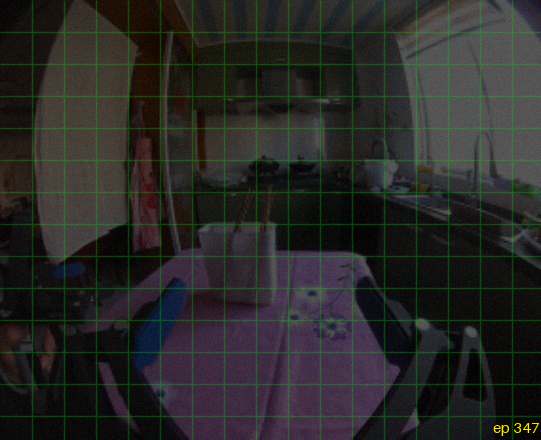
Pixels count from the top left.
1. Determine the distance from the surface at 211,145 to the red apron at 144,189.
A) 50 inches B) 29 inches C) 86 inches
A
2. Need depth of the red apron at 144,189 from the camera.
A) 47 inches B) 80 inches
A
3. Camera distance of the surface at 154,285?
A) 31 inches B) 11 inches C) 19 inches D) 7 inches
C
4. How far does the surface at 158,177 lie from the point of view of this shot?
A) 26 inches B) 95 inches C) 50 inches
C
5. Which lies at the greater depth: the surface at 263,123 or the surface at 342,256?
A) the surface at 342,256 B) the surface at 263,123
B
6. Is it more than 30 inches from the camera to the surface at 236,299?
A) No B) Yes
A
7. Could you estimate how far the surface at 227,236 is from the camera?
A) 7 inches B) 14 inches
B
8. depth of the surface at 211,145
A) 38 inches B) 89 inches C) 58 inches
B
